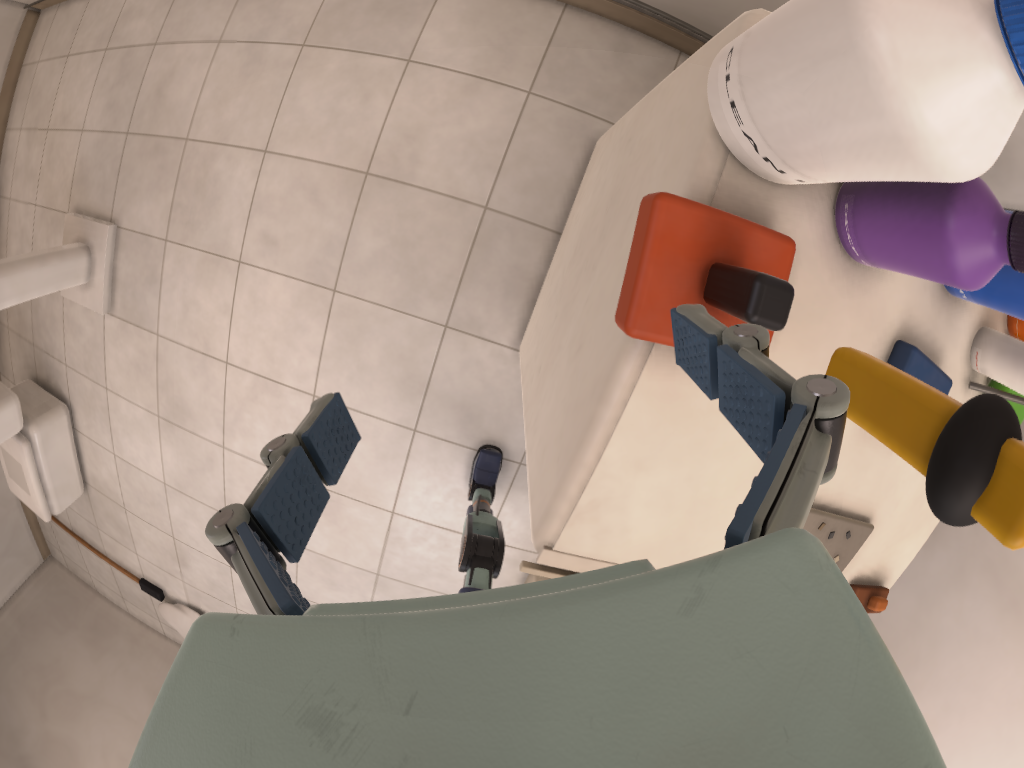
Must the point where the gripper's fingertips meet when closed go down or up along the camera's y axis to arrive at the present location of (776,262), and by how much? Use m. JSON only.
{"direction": "up", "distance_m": 0.098}

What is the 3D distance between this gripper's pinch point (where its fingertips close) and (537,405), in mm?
543

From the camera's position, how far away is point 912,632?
62.6 centimetres

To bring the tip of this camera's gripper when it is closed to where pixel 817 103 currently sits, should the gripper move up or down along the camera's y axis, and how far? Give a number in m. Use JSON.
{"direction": "up", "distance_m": 0.165}

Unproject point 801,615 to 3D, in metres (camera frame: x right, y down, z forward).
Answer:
(0.029, 0.023, 0.032)

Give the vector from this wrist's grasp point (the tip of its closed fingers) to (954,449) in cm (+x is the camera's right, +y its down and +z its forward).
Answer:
(14.3, 2.4, -8.7)

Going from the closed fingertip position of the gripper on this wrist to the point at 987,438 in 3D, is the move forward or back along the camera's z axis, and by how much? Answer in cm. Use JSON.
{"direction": "back", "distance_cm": 9.7}

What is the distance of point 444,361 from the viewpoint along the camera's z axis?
1.275 metres

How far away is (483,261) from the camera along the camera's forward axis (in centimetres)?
117.0

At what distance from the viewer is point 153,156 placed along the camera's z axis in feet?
3.253

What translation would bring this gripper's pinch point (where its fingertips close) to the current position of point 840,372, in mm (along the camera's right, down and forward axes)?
(152, -2, -14)

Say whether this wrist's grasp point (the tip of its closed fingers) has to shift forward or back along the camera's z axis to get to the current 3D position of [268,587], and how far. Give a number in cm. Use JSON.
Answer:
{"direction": "back", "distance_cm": 9.3}

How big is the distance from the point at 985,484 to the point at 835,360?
98 mm

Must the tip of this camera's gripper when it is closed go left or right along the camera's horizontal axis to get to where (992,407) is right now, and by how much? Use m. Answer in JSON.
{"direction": "right", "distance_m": 0.156}

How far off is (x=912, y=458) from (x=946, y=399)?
0.084 feet

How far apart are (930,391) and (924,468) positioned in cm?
2.9

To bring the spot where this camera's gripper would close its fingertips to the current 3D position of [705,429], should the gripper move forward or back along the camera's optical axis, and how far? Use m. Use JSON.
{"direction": "forward", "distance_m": 0.239}

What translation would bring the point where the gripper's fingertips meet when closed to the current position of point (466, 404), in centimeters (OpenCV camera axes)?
(-13.8, 6.6, 115.4)

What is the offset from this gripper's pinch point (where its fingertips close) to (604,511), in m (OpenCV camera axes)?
(0.102, 0.140, 0.273)

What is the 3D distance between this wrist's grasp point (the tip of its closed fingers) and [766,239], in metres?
0.269
